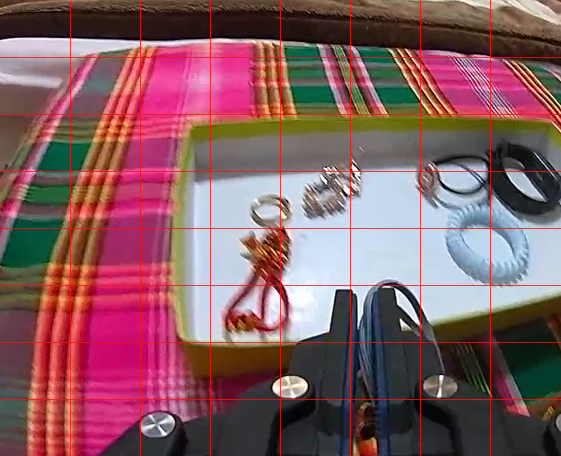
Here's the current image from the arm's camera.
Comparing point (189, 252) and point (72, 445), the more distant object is point (189, 252).
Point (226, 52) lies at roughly thirty-nine centimetres from the camera.
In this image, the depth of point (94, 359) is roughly nineteen centimetres.
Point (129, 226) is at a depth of twenty-four centimetres.
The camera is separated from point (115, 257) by twenty-three centimetres.
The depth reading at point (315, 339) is ten centimetres.
